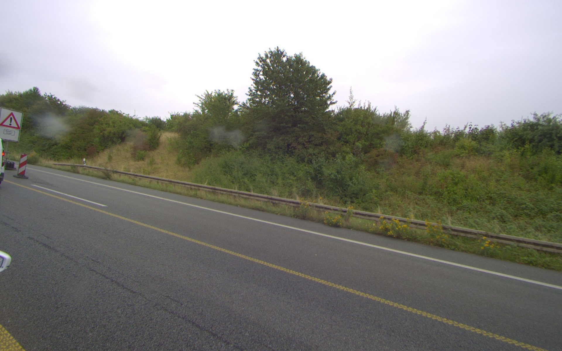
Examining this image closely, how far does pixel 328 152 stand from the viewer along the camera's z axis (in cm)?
2120

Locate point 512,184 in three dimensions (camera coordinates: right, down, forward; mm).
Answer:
(11822, 54, 14843)

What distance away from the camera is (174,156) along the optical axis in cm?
2964

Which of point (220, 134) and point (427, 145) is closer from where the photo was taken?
point (427, 145)

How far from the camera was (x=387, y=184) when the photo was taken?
1766cm

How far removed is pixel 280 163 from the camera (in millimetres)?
21275

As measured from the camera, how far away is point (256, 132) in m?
26.0

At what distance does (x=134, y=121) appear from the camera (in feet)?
128

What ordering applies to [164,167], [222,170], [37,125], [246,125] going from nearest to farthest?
[222,170] < [246,125] < [164,167] < [37,125]

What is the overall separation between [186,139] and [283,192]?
634 inches

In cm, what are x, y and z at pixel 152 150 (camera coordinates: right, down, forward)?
(-1480, -365, 3307)

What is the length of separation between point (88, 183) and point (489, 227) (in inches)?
788

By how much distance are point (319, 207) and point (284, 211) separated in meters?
1.74

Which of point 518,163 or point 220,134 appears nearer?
point 518,163

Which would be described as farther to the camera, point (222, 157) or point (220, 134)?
point (220, 134)

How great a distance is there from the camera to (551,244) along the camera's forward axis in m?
9.20

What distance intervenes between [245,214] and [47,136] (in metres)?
43.7

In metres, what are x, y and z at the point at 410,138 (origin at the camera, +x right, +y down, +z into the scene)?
(8.94, -3.01, 20.11)

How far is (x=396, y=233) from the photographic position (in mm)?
10786

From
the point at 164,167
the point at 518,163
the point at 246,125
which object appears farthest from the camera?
the point at 164,167

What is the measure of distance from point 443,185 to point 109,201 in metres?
15.6

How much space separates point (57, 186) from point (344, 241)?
13.1 m

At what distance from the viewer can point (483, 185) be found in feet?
50.7
